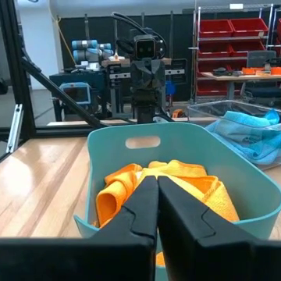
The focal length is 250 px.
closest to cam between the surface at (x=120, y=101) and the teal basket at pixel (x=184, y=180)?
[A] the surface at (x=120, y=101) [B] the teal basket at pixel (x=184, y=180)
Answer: [B] the teal basket at pixel (x=184, y=180)
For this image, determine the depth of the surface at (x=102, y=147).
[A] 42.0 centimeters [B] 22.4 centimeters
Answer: [A] 42.0 centimeters
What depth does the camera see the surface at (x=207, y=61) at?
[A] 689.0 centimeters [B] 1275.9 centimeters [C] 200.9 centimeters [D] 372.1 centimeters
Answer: [D] 372.1 centimeters
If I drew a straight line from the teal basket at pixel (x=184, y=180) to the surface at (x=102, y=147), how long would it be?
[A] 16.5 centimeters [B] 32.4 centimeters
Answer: [A] 16.5 centimeters
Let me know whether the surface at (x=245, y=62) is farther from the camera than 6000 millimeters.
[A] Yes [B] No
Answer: [B] No
